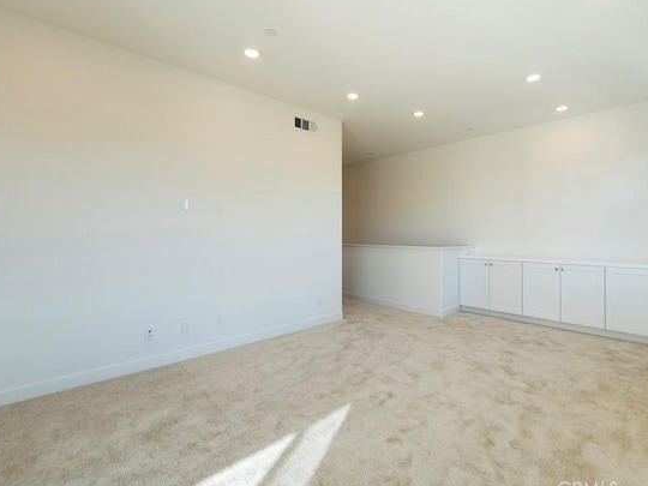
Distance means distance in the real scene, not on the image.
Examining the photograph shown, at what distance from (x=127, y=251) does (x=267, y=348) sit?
5.60ft

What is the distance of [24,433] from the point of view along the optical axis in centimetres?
216

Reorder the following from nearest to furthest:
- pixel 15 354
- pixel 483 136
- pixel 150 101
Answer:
pixel 15 354 → pixel 150 101 → pixel 483 136

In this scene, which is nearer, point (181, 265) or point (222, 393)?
point (222, 393)

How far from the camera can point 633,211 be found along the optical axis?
13.3ft

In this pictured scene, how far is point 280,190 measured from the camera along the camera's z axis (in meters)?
4.14

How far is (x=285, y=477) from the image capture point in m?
1.73

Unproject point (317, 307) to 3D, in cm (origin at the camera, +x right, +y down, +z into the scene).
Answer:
(-9, 89, 455)

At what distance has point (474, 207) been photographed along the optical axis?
5.55 m

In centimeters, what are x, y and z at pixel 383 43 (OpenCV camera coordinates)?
(52, -174, 287)

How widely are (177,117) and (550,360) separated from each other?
4421mm

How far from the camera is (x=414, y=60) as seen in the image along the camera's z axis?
3129mm

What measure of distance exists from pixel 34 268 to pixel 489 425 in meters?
3.54

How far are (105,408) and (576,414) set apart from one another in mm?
3366

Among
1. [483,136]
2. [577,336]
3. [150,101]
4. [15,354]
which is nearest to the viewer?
[15,354]

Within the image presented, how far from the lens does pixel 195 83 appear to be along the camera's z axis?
3436mm

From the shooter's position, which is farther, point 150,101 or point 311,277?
point 311,277

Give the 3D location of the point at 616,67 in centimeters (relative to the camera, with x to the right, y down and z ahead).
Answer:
(288, -173, 319)

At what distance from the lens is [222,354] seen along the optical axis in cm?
351

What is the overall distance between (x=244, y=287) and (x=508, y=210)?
4179 mm

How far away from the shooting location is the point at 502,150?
205 inches

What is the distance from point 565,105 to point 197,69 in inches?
172
